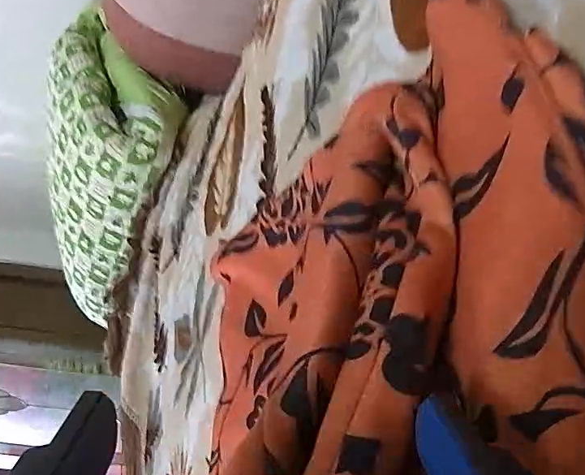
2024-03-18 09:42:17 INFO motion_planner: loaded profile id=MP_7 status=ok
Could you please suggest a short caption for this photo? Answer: Orange leaf-print cloth on patterned fabric
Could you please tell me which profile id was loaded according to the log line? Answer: MP_7
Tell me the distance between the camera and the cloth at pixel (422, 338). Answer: 13.3 cm
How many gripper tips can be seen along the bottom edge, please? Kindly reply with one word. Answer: Two
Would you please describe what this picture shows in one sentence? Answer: A crumpled orange cloth with a dark leaf print lies on a pale patterned fabric, with a green-and-white patterned item and a pinkish object behind it.
